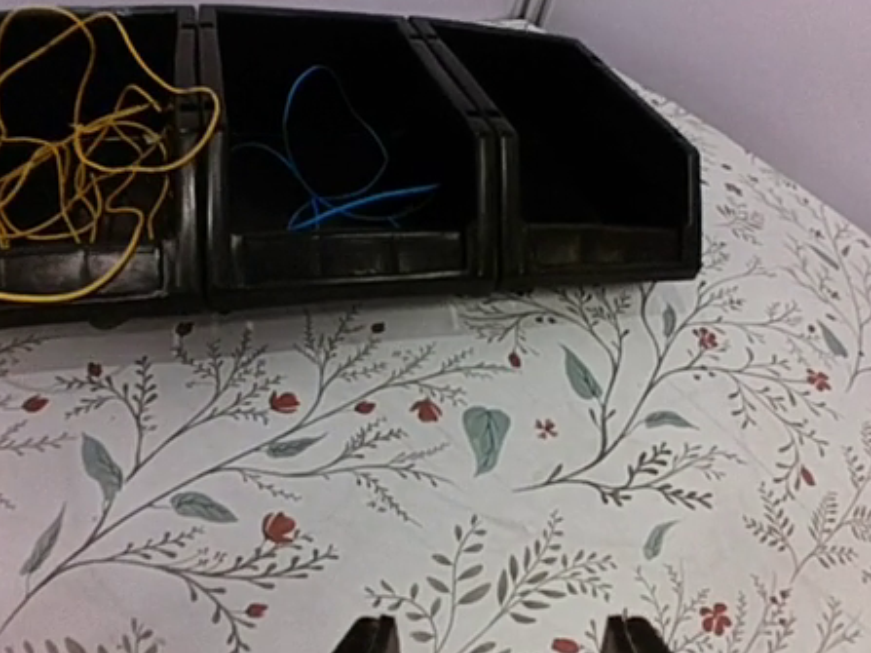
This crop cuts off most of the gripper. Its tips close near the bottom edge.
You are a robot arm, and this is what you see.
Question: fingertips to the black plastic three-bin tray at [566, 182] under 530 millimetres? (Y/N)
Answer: Y

